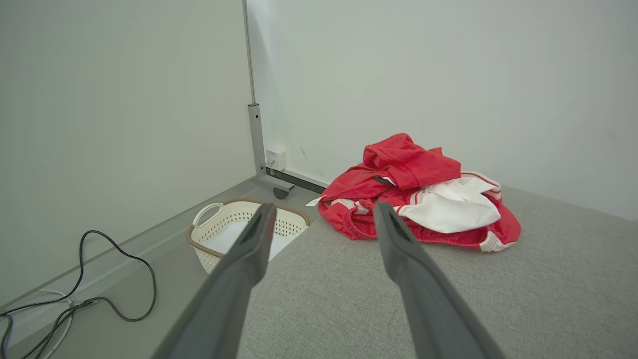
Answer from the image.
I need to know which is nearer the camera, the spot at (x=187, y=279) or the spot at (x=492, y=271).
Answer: the spot at (x=492, y=271)
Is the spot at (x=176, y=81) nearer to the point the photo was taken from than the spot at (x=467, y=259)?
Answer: no
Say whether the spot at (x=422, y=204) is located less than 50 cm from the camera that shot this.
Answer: yes
